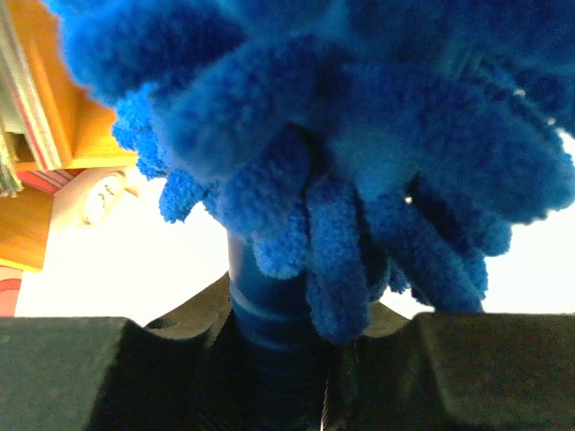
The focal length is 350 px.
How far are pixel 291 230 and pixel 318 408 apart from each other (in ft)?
0.219

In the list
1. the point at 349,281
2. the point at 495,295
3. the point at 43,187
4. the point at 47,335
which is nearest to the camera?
the point at 47,335

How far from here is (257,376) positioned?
92mm

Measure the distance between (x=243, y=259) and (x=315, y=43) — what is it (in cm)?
4.4

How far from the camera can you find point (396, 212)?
0.064 metres

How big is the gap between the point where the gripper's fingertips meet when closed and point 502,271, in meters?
0.153

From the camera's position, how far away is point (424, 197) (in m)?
0.066

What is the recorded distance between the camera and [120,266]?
42.2 centimetres

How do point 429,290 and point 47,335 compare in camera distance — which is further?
point 429,290

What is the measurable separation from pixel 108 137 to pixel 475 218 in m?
0.447

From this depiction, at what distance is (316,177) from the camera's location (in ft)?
0.205

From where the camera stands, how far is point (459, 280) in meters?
0.064

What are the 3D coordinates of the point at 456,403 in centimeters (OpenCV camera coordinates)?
(1.6, 1.7, 3.2)

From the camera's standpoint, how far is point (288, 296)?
0.249ft

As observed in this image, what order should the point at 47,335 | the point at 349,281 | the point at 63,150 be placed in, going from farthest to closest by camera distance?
the point at 63,150 → the point at 349,281 → the point at 47,335

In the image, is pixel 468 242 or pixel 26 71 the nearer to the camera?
pixel 468 242

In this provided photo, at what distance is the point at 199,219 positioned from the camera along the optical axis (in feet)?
1.259

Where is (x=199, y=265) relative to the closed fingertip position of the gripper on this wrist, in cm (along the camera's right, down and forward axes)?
(-8.6, 3.2, 20.5)

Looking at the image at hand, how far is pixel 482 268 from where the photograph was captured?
0.068m

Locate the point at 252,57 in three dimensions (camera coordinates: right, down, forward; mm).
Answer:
(-5, -22, 50)

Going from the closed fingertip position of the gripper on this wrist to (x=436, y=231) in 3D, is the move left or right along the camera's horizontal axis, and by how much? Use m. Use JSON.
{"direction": "right", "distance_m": 0.030}

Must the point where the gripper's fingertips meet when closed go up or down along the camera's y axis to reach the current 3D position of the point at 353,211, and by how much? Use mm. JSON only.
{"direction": "up", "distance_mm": 19}

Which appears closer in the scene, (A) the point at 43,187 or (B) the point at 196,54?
(B) the point at 196,54

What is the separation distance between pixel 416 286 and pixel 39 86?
0.384 metres

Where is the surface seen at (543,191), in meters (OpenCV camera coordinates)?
(0.036, -0.003, 0.050)

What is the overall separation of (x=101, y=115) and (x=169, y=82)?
0.460 m

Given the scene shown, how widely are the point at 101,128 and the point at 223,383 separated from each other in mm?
440
